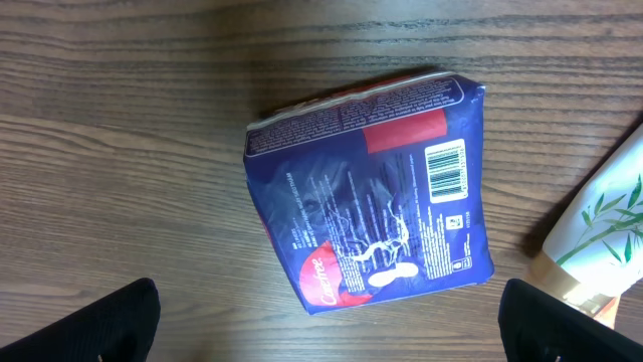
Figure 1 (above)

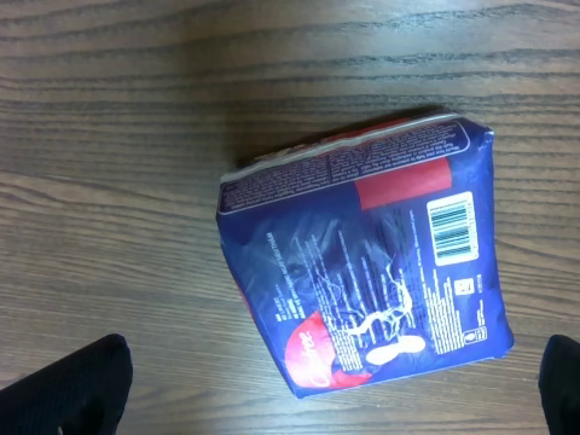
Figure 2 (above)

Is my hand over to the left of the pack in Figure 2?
yes
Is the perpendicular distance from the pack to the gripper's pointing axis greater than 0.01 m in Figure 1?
yes
